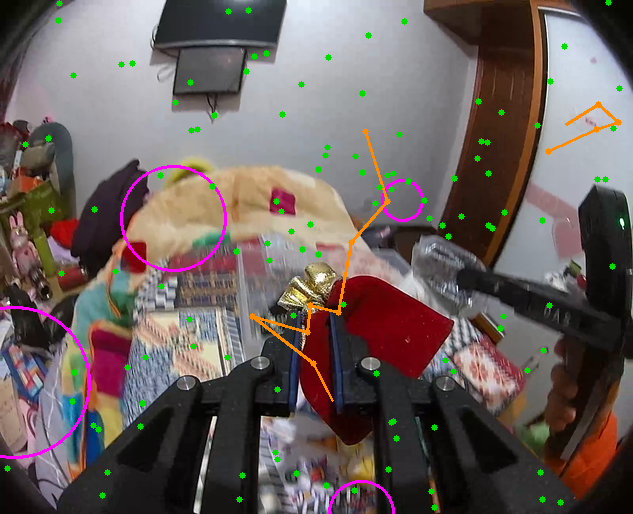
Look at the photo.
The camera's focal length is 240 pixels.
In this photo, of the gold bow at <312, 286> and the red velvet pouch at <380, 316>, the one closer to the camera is the red velvet pouch.
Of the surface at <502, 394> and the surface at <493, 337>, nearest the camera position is the surface at <502, 394>.
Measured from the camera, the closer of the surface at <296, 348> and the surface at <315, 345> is the surface at <296, 348>.
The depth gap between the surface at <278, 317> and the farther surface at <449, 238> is 177 cm.
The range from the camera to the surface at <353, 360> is 8 cm.
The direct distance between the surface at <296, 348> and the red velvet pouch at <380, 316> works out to 5 cm.
